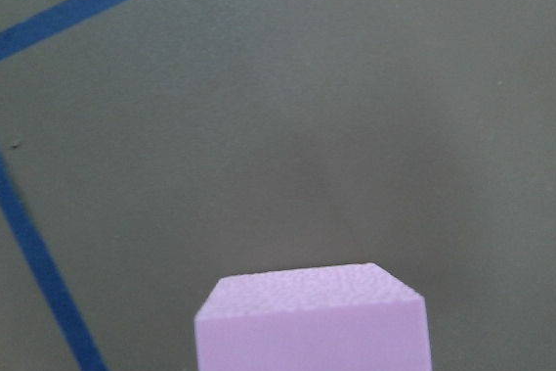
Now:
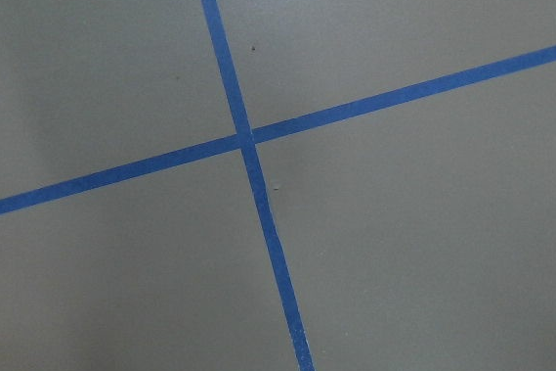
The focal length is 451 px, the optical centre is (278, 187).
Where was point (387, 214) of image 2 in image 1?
[211, 153]
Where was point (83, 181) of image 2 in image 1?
out of view
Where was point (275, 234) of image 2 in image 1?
[28, 223]
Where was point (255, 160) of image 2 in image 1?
out of view
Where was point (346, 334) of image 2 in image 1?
[182, 367]
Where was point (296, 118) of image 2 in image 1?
[26, 22]
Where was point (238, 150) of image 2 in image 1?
out of view
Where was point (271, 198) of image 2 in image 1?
[9, 163]
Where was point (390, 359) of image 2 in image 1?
out of view
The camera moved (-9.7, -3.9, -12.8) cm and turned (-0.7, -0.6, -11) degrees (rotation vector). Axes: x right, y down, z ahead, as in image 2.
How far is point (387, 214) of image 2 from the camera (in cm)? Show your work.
In image 1: (211, 153)
Lens distortion: small
Without the rotation = (211, 153) rotated by (0.7, 0.6, 11) degrees = (224, 136)
Shift in x = 224 − 387 = -163 px
Pixels from centre = 224 − 278 = -54 px
Depth = (focal length × move right − pixels from centre × move ahead) / shift = (451 × (-9.7) − (-54) × (-12.8)) / (-163) = (-4374.7 − 691.2) / (-163) = -5065.9 / (-163) = 31.1 cm
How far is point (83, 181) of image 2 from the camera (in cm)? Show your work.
In image 1: out of view, so can't triangulate
Depth by eye ≈ 30.8 cm
